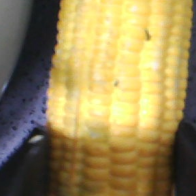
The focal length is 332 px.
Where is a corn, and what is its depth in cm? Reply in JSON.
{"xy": [120, 39], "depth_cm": 9.8}
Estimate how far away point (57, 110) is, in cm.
10.2
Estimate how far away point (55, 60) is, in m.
0.11
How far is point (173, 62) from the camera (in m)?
0.10
